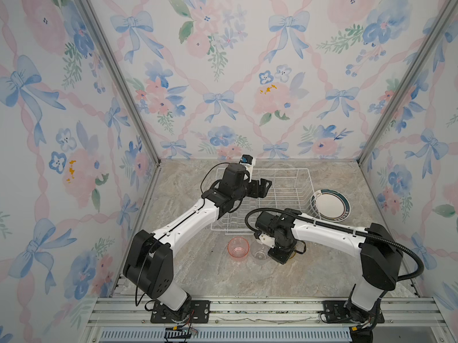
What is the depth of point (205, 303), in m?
0.770
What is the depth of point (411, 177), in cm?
88.9
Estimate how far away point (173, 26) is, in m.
0.767
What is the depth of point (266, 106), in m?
1.014
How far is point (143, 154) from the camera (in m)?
1.140
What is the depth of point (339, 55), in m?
0.844
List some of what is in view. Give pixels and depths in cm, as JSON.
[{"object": "pink plastic cup", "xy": [238, 247], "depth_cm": 90.1}, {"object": "grey vent grille", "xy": [107, 334], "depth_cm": 71.7}, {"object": "aluminium base rail", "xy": [226, 312], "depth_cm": 76.7}]
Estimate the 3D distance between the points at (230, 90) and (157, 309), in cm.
91.8
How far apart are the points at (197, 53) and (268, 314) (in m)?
1.016
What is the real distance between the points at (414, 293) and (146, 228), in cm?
112.6
